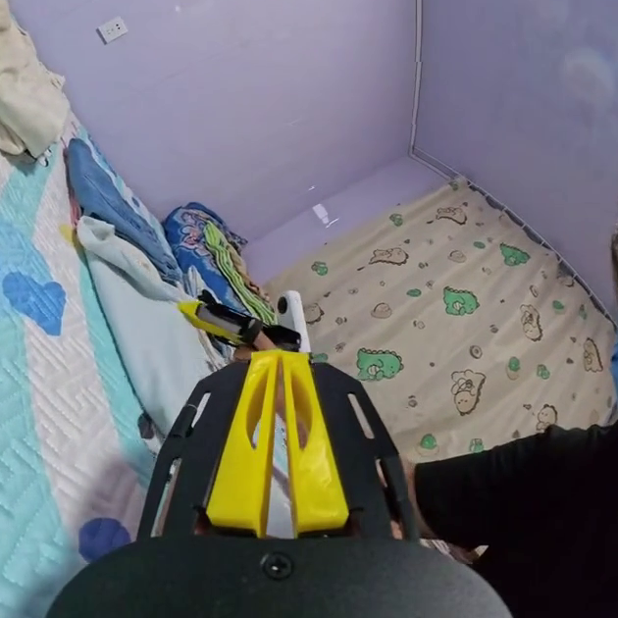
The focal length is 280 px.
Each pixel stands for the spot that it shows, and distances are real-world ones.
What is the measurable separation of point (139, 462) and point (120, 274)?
1.135 ft

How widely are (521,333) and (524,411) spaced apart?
499 mm

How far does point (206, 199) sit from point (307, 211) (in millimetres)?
871

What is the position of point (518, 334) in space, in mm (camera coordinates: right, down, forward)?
(1359, 115, 1498)

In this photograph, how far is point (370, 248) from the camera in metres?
1.93

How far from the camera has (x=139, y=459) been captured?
18.5 cm

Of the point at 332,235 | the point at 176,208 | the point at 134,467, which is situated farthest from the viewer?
the point at 332,235

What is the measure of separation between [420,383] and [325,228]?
132.6 cm

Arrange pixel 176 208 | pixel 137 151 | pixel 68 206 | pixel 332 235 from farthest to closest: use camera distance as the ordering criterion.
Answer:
pixel 332 235 → pixel 176 208 → pixel 137 151 → pixel 68 206

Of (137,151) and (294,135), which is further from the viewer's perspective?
(294,135)

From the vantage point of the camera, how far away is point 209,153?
1469 mm

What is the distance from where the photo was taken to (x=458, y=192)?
2089 mm

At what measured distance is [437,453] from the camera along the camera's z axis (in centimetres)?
129.0

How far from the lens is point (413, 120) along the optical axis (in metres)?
2.20

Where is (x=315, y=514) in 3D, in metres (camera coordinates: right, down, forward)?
(0.003, 0.050, 0.056)

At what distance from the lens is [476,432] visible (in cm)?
130.4

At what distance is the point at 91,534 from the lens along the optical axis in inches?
3.44

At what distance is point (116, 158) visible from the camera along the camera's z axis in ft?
3.68

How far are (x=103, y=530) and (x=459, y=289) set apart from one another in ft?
6.47

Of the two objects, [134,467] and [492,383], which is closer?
[134,467]

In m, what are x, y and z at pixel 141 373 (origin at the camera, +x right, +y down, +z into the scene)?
(-0.197, 0.071, 0.280)

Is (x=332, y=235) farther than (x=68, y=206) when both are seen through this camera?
Yes

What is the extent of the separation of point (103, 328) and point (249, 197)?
1798mm
